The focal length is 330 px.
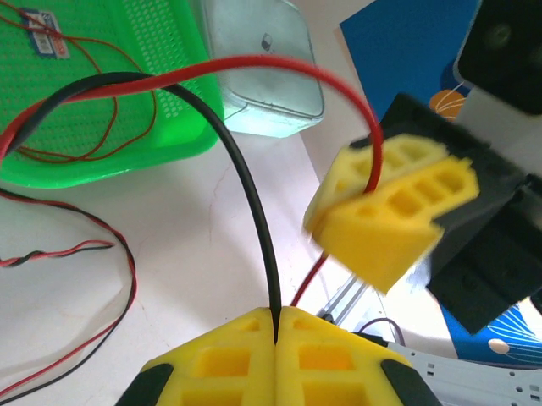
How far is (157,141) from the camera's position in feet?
1.455

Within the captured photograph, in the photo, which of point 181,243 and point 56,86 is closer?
point 56,86

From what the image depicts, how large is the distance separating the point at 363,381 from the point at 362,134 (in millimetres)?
689

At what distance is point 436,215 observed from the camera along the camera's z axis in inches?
4.25

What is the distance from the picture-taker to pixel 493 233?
141 millimetres

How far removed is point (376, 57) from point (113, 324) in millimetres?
620

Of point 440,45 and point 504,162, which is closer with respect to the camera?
point 504,162

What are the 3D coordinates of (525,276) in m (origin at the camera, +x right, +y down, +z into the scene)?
(0.102, 0.030, 0.133)

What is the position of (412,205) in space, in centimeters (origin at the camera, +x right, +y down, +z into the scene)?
(4.8, 0.1, 11.3)

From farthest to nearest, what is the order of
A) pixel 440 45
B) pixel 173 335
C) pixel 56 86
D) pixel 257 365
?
pixel 440 45 > pixel 173 335 > pixel 56 86 > pixel 257 365

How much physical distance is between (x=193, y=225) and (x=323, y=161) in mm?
407

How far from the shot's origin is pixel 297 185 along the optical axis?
0.656 meters

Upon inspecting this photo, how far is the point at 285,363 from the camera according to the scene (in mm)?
63

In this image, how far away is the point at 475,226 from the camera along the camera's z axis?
0.386 feet

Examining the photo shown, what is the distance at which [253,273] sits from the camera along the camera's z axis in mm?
526

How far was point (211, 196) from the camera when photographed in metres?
0.497

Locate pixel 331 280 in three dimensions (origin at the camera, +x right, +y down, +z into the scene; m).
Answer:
(0.121, 0.158, 0.673)

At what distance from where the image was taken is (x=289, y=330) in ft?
0.251

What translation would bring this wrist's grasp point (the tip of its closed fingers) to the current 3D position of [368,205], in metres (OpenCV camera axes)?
(0.030, -0.034, 0.016)

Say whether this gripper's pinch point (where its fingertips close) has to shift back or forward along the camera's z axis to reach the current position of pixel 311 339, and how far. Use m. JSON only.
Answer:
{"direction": "back", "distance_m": 0.021}

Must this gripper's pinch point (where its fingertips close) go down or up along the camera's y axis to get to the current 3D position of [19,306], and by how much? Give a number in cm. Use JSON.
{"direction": "down", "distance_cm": 6.3}

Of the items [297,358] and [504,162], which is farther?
[504,162]

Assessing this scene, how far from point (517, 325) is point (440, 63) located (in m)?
0.528

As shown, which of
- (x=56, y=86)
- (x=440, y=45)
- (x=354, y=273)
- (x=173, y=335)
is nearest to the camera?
(x=354, y=273)

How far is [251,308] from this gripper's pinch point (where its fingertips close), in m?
0.436

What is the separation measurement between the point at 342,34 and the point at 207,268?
20.45 inches

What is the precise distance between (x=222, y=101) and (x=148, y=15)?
0.487 ft
